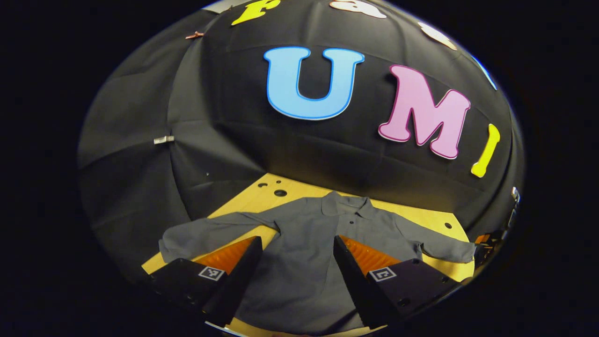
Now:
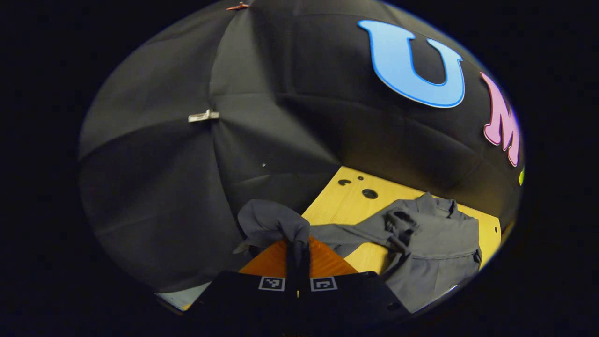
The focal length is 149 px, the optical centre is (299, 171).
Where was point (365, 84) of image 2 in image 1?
[265, 110]
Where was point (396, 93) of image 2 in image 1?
[283, 115]
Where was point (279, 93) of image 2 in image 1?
[214, 120]
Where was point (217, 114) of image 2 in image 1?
[172, 137]
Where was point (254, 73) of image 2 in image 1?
[198, 104]
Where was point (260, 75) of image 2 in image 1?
[202, 106]
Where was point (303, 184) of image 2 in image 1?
[237, 188]
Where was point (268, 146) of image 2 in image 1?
[208, 160]
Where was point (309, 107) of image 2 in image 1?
[233, 130]
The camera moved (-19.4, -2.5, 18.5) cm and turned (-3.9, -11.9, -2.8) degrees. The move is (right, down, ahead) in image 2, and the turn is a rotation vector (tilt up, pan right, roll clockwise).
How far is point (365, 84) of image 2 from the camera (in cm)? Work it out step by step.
Same point in image 1: (265, 110)
Lens distortion: too large to triangulate
Estimated depth ≈ 32.3 cm
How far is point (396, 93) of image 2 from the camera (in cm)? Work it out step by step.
Same point in image 1: (283, 115)
Lens distortion: too large to triangulate
Estimated depth ≈ 28.8 cm
